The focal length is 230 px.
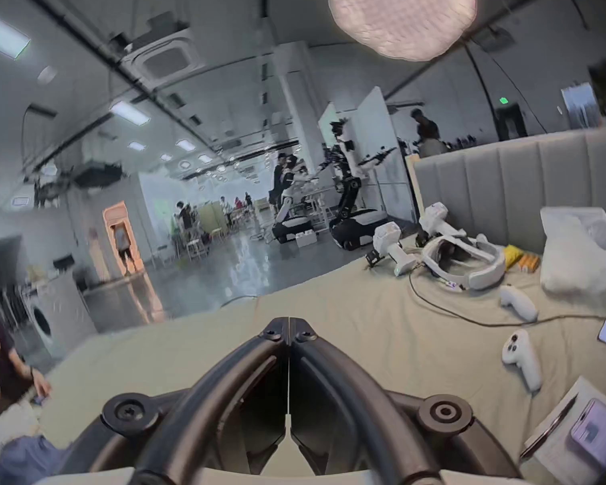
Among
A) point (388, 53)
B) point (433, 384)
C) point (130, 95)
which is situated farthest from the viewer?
point (130, 95)

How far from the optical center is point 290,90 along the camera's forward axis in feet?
16.165

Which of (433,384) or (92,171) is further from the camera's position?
(92,171)

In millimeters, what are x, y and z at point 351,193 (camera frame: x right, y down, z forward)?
(585, -570, 2632)

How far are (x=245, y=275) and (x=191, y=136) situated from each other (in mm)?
5605

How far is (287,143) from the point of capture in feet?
21.964

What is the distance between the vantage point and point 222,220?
20.842 feet

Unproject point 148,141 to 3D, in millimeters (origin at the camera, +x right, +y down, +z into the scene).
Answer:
(-4765, -3010, 5458)

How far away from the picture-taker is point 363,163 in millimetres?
2491

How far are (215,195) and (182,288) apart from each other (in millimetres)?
4176

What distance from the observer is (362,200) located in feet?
13.698

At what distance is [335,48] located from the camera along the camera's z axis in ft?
16.358

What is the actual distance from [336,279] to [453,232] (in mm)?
506

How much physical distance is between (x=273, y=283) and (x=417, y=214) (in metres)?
1.870

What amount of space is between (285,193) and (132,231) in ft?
17.345

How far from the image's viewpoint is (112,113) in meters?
3.028

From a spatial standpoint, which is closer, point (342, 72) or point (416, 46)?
point (416, 46)

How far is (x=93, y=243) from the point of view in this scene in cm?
499.7

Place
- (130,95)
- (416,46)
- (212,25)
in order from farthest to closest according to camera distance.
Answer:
1. (130,95)
2. (212,25)
3. (416,46)

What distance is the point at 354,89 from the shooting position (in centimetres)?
562.0

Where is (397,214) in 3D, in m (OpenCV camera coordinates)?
(1.334, -0.377, 3.010)

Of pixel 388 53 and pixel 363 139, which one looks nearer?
pixel 388 53

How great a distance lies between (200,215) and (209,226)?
0.410 meters
